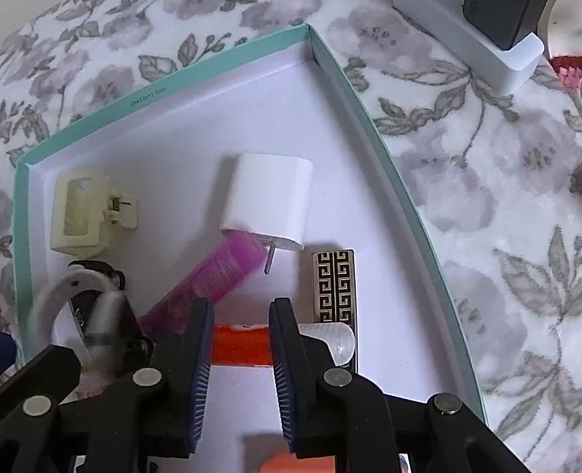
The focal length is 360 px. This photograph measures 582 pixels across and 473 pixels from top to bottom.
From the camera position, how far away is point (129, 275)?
0.203 m

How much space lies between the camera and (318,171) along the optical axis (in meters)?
0.205

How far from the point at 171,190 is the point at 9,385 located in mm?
153

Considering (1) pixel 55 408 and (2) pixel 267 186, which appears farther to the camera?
(2) pixel 267 186

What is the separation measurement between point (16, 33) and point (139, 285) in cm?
40.9

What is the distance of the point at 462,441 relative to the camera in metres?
0.059

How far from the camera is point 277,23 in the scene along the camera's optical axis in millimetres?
244

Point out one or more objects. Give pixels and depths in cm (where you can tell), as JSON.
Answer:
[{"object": "red-orange stick", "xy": [239, 342], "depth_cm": 15.7}, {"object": "teal-rimmed white tray", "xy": [371, 151], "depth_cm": 19.1}, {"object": "whitish band", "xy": [71, 311]}]

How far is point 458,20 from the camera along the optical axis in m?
0.193

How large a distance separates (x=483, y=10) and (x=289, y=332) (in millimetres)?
214

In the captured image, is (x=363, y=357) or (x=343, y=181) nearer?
(x=363, y=357)

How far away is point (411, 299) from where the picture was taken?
179 mm

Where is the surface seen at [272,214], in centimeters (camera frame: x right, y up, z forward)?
(-0.9, 1.0, 17.2)

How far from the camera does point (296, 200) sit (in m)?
0.173

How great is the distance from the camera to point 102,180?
19.8 cm

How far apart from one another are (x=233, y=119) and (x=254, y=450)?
0.196m

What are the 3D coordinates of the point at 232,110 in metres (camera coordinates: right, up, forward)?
(-0.037, 0.081, 0.223)

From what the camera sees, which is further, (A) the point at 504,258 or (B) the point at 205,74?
(B) the point at 205,74
